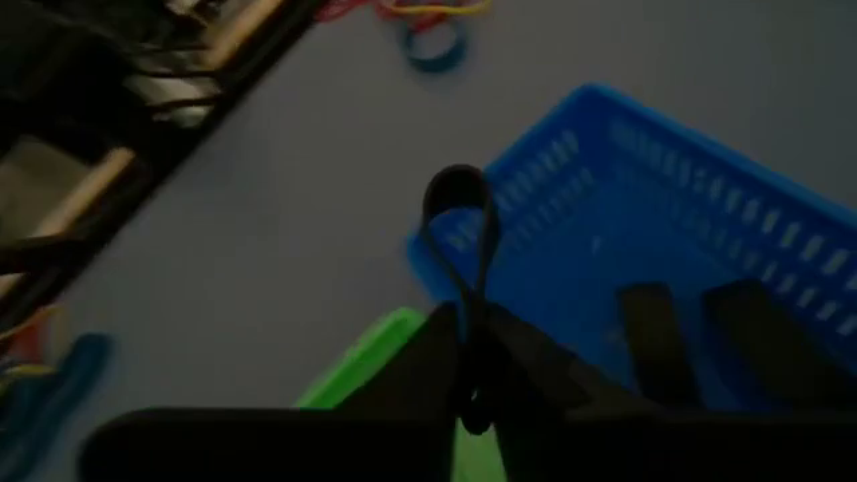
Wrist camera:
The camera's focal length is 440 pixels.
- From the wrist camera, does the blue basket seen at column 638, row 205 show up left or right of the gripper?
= right
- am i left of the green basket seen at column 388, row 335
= No
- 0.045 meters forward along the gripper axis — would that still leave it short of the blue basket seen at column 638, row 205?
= Yes
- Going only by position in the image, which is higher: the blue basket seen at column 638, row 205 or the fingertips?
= The blue basket seen at column 638, row 205
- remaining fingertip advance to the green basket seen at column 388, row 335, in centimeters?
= 6
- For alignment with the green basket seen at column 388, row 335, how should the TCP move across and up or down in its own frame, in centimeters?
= 3 to the left / 4 down
